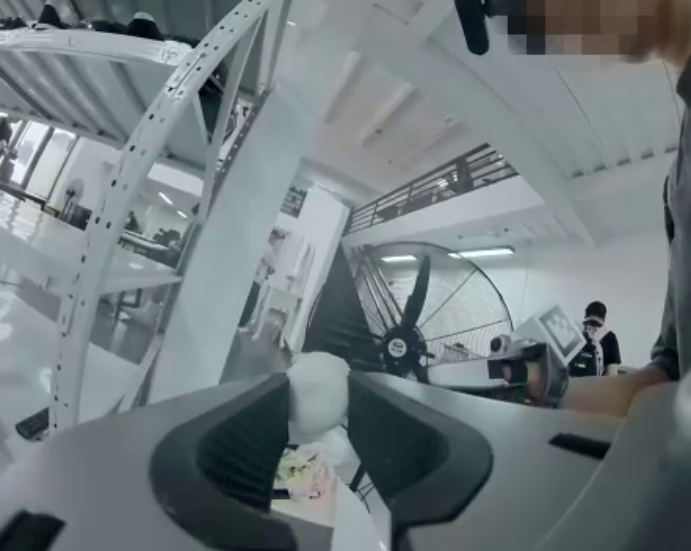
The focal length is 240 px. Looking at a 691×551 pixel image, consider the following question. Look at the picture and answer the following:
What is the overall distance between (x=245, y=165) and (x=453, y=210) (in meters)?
3.174

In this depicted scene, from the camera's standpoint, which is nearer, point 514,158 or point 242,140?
point 242,140

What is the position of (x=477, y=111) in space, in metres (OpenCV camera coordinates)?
(0.952, -1.106, 1.341)

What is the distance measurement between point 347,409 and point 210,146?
2.473 feet

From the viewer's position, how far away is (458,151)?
3.555m

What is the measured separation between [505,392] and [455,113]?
1722mm

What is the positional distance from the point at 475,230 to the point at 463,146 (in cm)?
151.8

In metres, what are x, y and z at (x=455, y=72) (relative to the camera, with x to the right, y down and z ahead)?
(0.782, -1.324, 1.208)

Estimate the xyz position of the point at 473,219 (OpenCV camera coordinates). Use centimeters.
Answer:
(166.7, -68.6, 285.6)

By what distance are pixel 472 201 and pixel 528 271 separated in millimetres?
1291

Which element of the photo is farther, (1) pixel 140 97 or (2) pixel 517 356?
(1) pixel 140 97

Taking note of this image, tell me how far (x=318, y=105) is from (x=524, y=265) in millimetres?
3532

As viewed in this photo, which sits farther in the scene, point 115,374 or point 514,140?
point 514,140

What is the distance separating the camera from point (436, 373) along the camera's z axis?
0.225m

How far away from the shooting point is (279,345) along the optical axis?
122.28 inches

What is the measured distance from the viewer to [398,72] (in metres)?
1.176

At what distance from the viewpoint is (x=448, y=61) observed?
46.28 inches

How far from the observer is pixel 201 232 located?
0.670m

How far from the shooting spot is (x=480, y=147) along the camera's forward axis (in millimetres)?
3149

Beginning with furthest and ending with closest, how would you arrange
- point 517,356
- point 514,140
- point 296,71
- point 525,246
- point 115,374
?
point 525,246 → point 514,140 → point 296,71 → point 115,374 → point 517,356

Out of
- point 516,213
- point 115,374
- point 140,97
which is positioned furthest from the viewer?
point 516,213

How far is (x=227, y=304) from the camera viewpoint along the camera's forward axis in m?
0.714

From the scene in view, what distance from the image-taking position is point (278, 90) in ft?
2.439
